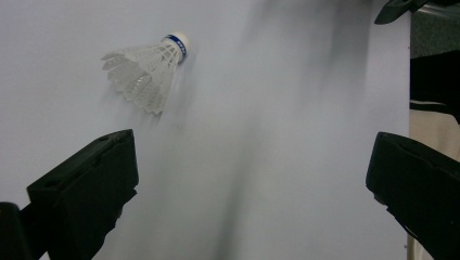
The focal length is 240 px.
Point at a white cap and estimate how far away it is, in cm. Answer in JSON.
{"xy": [176, 37], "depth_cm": 21.9}
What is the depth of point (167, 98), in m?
0.226
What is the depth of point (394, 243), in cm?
19.6
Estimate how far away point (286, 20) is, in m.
0.259
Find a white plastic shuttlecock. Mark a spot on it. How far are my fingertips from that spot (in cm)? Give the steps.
Where the fingertips would meet: pixel (250, 145), depth ≈ 11.4 cm
White plastic shuttlecock: pixel (141, 66), depth ≈ 18.4 cm
Forward = object depth - fingertip depth = 18.4 - 11.4 = 7.0 cm
Right of the fingertips ≈ -7.9 cm
Down from the fingertips ≈ -5.7 cm
Distance = √(forward² + right² + down²) = √(7.0² + (-7.9)² + (-5.7)²) = 12.0 cm
